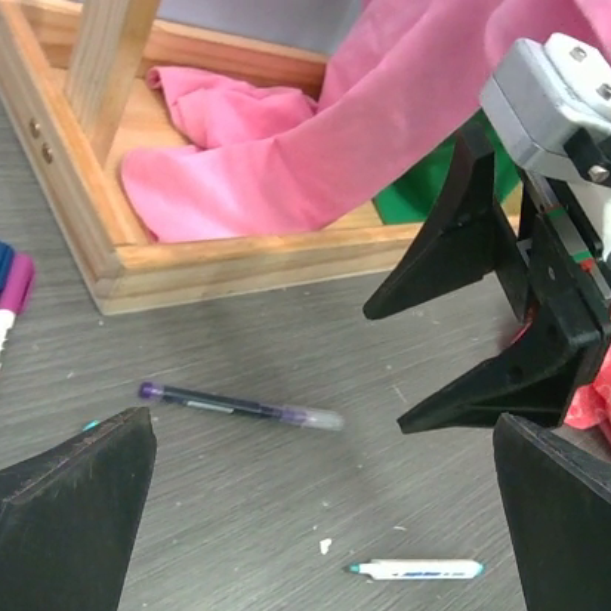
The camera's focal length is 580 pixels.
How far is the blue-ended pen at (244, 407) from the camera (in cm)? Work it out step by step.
Actual span ~ 14.0 cm
Endpoints: (139, 390), (342, 423)
Apparent span = sqrt((342 - 139)**2 + (423 - 390)**2) = 206 px
Depth = focal length * actual span / apparent span = 580 * 14.0 / 206 = 39.4 cm
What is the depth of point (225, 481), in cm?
35.0
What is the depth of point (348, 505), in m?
0.390
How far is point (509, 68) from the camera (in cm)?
19.2
